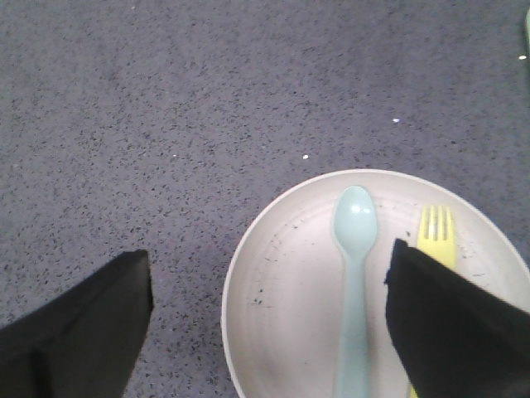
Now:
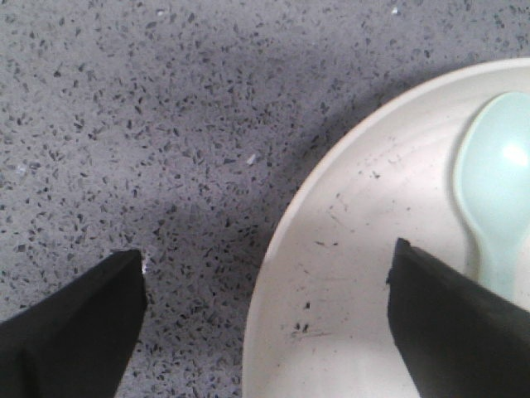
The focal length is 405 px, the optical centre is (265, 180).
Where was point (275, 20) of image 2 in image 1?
[251, 163]
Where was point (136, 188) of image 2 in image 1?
[184, 236]
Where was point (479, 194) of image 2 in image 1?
[343, 233]
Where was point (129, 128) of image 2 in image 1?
[183, 210]
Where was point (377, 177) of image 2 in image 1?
[295, 227]
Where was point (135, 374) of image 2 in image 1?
[175, 324]
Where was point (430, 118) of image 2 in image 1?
[317, 199]
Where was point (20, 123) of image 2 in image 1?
[137, 210]
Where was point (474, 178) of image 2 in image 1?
[340, 226]
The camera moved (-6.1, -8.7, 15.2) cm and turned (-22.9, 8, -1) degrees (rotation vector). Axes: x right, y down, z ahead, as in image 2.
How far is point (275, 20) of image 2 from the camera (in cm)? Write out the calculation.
Match in image 1: (251, 163)
Lens distortion: small
With the camera's turn undone = (251, 163) rotated by (22.9, -8, 1) degrees = (190, -14)
Disparity in x = 190 - 275 = -85 px
Pixels from centre = 190 - 265 = -75 px
Depth = (focal length · move right - pixels from centre · move ahead) / disparity = (405 · (-6.1) - (-75) · 15.2) / (-85) = (-2470.5 - (-1140)) / (-85) = -1330.5 / (-85) = 15.7 cm
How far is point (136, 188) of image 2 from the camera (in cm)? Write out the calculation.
Match in image 1: (184, 236)
Lens distortion: small
With the camera's turn undone = (184, 236) rotated by (22.9, -8, 1) degrees = (120, 68)
Disparity in y = 68 - 188 = -120 px
Pixels from centre = 68 - 180 = -112 px
Depth = (focal length · move down - pixels from centre · move ahead) / disparity = (405 · (-8.7) - (-112) · 15.2) / (-120) = (-3523.5 - (-1702.4)) / (-120) = -1821.1 / (-120) = 15.2 cm
